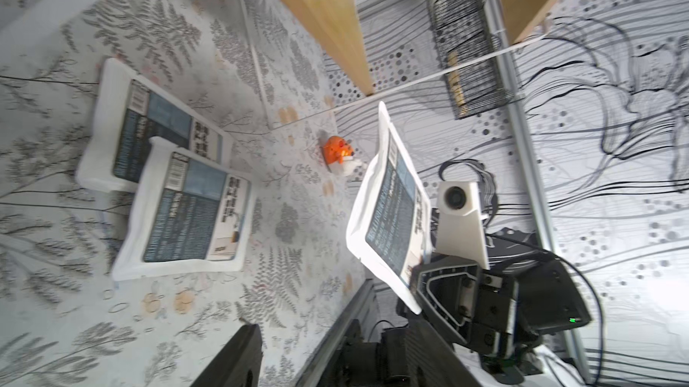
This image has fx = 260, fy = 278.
How far apart are the fingertips and the white pouch @ (x=190, y=217)?
Options: 169 millimeters | 237 millimeters
169 millimeters
How far away along the pointing direction is the bag @ (x=388, y=228) from the gripper fingertips?
Options: 116 millimeters | 200 millimeters | 67 millimeters
67 millimeters
gripper to the bag @ (x=388, y=228): go left or go right?
Options: right | left
right
